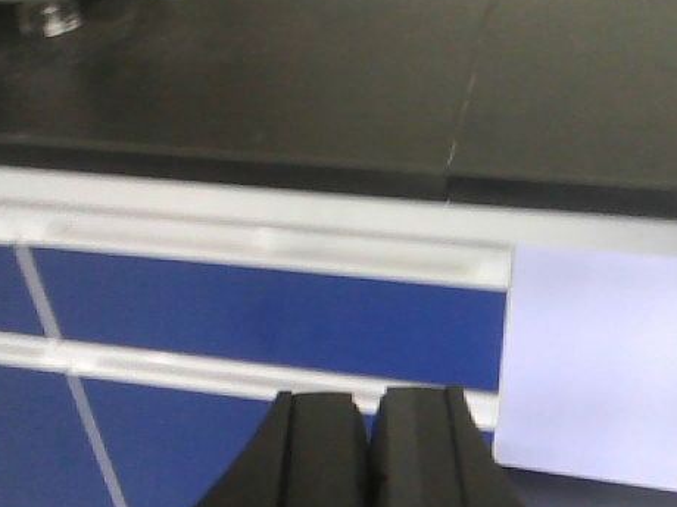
point <626, 213> depth: 45 cm.
point <601, 337> depth: 96 cm.
point <630, 27> depth: 63 cm.
point <181, 113> depth: 55 cm.
point <222, 46> depth: 65 cm.
point <436, 488> depth: 9 cm.
